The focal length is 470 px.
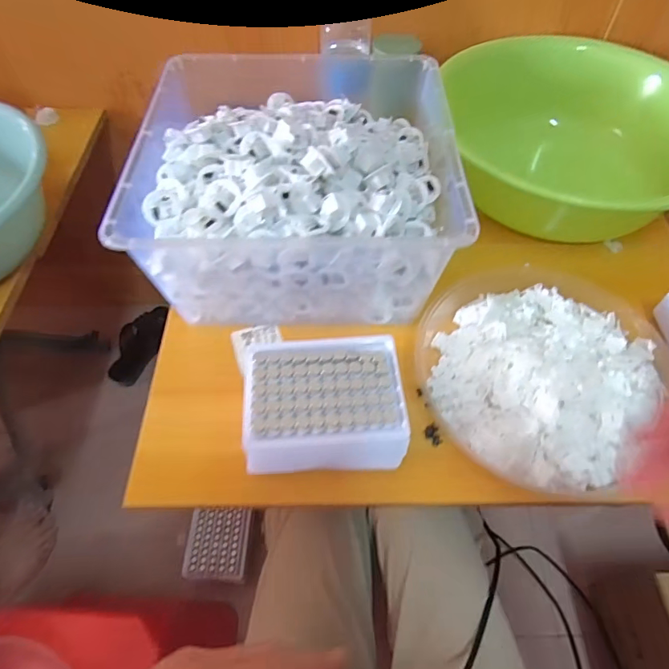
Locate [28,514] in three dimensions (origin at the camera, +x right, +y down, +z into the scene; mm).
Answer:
(-558, 328, 849)

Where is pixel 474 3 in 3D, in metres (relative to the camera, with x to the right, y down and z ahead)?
(0.194, -0.459, 0.646)

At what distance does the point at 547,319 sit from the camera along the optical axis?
468 millimetres

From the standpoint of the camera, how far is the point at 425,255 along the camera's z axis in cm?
41.7

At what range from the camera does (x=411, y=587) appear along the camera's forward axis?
418 mm

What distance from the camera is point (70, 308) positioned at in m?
1.072

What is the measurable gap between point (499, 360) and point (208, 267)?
0.278 meters

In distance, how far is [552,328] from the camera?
0.456 meters

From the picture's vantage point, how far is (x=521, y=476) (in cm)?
38.7

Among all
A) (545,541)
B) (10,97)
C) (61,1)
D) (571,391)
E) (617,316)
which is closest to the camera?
(571,391)

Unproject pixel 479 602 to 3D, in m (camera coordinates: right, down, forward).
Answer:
(0.127, 0.236, 0.409)

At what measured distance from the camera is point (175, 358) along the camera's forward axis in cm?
47.3

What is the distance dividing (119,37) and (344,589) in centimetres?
80.1

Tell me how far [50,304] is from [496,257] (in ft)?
3.131

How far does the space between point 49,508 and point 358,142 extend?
88.1cm

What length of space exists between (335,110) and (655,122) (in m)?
0.391

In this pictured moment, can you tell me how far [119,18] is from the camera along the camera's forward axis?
683 mm

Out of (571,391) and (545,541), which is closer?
(571,391)

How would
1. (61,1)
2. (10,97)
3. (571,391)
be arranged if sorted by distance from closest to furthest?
(571,391), (61,1), (10,97)

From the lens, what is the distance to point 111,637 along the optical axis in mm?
530

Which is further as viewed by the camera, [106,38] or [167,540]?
[167,540]

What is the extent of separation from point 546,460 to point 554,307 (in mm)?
165
